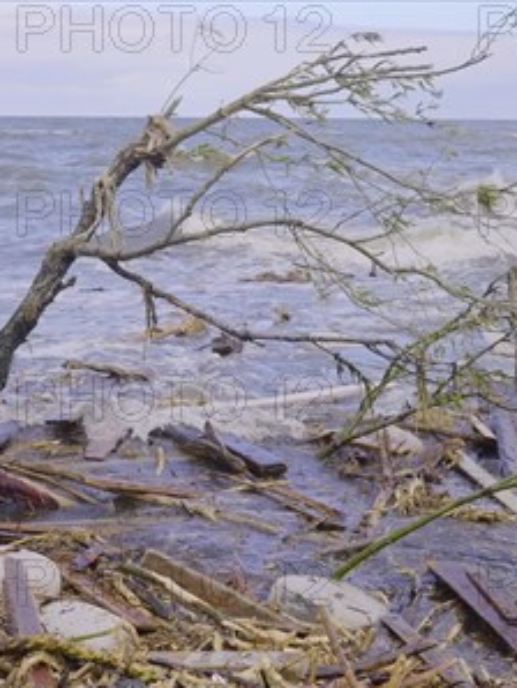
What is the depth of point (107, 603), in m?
4.516
